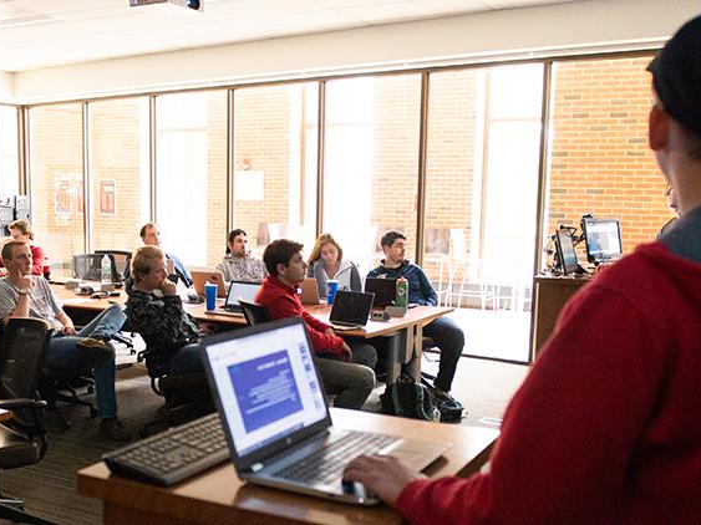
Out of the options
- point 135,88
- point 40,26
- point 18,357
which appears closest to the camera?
point 18,357

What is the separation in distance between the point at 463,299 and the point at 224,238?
2.95 metres

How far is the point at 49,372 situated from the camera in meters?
4.65

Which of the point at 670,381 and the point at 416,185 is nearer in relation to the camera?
the point at 670,381

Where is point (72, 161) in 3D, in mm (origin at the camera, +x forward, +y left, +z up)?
(10348, 3767, 1377)

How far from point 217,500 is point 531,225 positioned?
6.04 m

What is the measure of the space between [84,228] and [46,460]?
21.7 feet

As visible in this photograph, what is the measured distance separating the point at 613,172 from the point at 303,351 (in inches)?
225

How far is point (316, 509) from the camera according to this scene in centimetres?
135

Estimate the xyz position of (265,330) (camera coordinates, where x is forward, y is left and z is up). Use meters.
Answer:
(1.64, 0.18, -0.15)

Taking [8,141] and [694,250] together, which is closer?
[694,250]

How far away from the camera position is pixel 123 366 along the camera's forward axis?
6.70m

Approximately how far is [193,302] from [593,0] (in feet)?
13.2

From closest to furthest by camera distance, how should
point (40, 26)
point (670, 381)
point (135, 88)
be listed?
point (670, 381)
point (40, 26)
point (135, 88)

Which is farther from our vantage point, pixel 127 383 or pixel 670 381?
pixel 127 383

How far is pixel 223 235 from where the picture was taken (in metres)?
9.09

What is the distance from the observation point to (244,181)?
8.90 metres

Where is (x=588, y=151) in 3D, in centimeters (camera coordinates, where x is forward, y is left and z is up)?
(681, -215, 101)

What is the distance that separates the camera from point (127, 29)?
7.53 meters

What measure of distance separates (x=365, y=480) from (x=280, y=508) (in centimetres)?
17

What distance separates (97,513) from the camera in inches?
140

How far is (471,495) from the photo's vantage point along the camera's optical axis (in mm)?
978

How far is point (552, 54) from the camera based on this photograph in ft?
21.7
